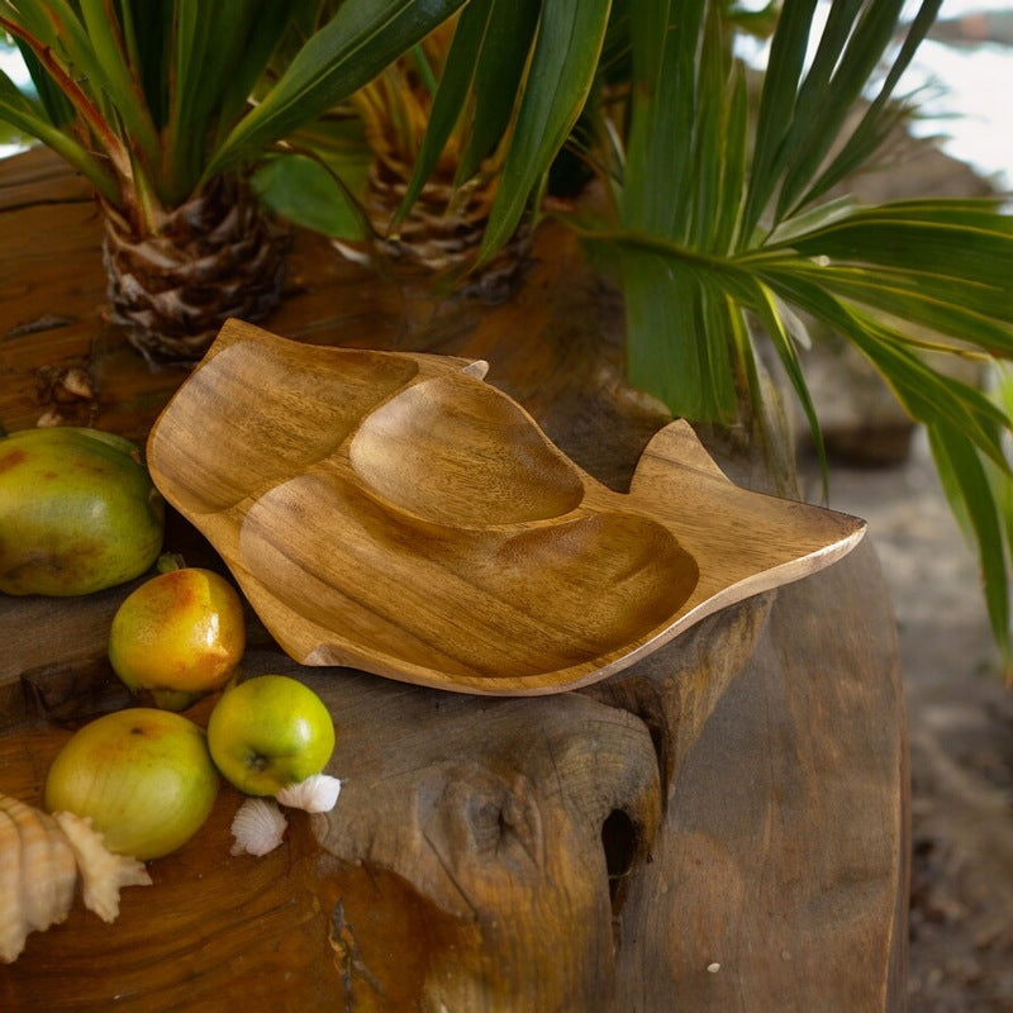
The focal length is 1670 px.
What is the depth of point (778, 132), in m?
0.85
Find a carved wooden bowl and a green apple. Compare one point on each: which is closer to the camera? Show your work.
Carved wooden bowl: pixel (457, 518), depth ≈ 81.8 cm
Green apple: pixel (137, 780), depth ≈ 69.7 cm
Compare the depths: 69.7 < 81.8
Closer: green apple
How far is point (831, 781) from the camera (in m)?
0.82
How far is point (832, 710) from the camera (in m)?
0.86
